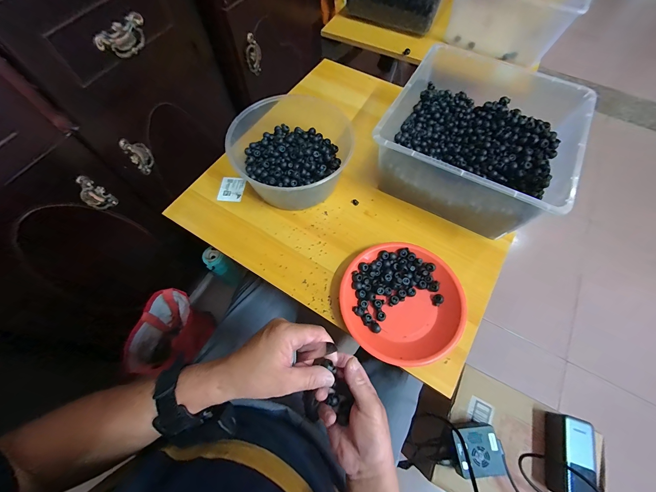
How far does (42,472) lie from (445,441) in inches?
22.91

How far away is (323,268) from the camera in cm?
49.4

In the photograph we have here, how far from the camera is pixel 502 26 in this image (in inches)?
30.47

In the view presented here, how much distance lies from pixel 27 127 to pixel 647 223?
1960mm

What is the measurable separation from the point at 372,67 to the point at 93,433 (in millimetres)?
1547

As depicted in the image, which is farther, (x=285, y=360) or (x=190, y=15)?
(x=190, y=15)

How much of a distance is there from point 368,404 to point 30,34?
63.7 cm

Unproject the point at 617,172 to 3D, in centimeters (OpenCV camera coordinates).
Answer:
(125.2, -31.6, 119.9)

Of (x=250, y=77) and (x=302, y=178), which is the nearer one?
(x=302, y=178)

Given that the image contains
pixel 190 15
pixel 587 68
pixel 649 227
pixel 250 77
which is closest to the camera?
pixel 190 15

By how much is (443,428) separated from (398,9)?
0.99 m

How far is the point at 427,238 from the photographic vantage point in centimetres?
52.2

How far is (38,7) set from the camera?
0.35m

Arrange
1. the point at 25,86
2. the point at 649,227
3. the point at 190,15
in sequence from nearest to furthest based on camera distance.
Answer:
the point at 25,86
the point at 190,15
the point at 649,227

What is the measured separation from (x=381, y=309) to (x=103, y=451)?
373mm

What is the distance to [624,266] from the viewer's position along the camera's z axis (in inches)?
49.34

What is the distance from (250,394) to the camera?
29.6 centimetres

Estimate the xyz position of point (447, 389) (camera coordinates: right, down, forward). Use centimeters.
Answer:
(17.8, 21.3, 41.4)

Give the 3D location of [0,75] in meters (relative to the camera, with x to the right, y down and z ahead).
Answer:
(-0.434, -0.225, 0.368)

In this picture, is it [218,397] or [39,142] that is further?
[39,142]

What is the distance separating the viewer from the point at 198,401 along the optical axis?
0.956ft

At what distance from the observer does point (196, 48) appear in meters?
0.56

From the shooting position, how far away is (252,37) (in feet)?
2.03
